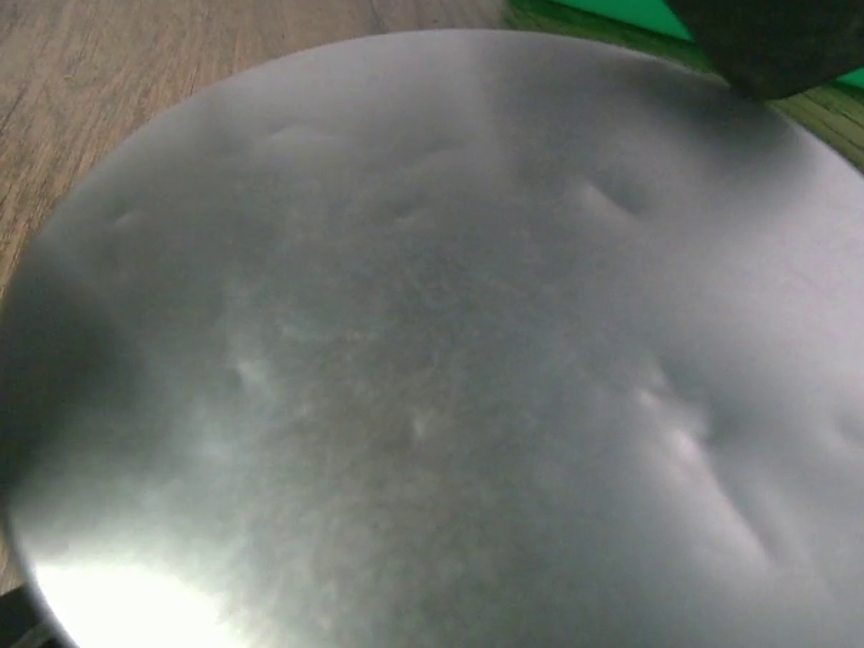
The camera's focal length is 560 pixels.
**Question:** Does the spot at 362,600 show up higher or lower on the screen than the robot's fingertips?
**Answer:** lower

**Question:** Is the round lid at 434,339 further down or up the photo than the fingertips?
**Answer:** up

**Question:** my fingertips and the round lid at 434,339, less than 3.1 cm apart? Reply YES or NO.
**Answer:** NO

